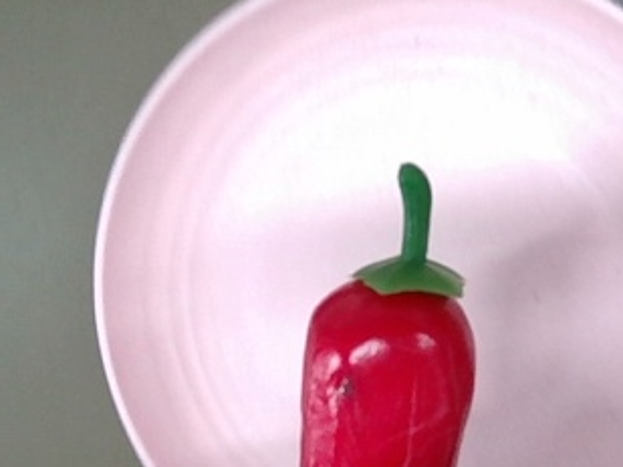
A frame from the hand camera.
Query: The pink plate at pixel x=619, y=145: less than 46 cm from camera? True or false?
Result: true
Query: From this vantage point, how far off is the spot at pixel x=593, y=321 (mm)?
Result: approx. 214 mm
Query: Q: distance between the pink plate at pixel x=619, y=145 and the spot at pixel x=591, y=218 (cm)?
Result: approx. 2.1 cm
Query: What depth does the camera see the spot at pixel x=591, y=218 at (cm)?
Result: approx. 21.1 cm
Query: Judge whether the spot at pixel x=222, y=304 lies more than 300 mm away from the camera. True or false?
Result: false
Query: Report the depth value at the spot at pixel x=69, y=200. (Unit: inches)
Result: approx. 10.9 in
